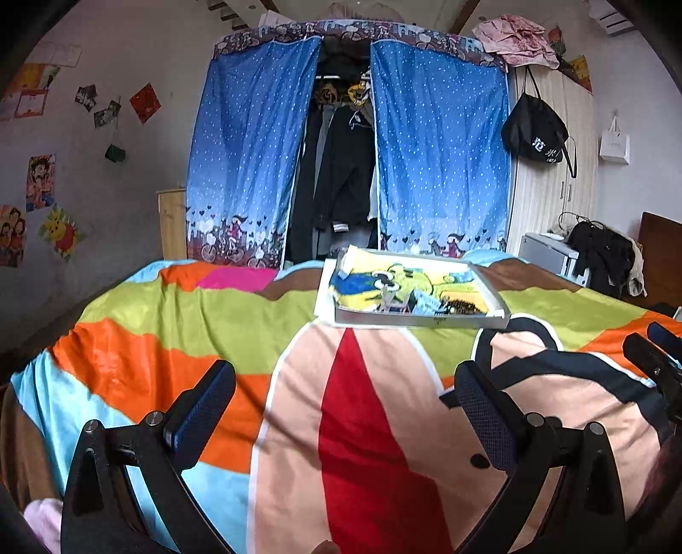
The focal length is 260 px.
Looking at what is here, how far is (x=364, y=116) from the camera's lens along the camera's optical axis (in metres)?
1.114

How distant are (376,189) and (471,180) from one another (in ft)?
1.529

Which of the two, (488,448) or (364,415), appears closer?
(488,448)

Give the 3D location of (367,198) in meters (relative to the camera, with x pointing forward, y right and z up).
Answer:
(1.232, 0.124, 0.436)

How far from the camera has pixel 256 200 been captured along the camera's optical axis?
3.788ft

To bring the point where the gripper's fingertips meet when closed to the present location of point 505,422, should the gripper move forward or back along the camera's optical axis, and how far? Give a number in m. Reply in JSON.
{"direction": "back", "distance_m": 0.068}

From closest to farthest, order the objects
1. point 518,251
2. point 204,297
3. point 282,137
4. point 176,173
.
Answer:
point 204,297, point 282,137, point 518,251, point 176,173

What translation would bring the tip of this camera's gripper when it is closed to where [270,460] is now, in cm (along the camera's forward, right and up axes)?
(10.4, -7.9, -15.6)

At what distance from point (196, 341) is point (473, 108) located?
1.378m

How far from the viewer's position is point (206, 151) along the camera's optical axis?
1.088 metres

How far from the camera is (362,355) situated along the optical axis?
0.423 metres

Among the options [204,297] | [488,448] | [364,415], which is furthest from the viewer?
[204,297]

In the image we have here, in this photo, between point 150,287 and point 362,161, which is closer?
point 150,287

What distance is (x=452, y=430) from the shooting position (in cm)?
31.6

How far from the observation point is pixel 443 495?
20.1cm

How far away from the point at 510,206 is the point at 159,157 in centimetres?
279.6

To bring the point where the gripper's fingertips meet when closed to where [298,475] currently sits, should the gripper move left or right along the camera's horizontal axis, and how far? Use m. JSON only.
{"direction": "left", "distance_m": 0.047}

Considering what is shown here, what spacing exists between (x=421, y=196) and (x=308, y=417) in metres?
1.065

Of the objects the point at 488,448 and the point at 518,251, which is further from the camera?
the point at 518,251

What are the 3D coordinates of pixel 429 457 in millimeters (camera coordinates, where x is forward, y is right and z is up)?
(275, 114, -222)

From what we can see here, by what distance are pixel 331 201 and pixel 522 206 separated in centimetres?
98.7

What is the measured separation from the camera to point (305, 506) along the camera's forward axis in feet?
0.641

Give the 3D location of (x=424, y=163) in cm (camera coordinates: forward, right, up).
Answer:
(105.6, 37.3, 56.4)

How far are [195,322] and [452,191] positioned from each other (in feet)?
3.683

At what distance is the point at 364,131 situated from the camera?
1109mm

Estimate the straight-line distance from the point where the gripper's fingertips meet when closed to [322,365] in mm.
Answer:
282

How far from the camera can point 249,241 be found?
1238mm
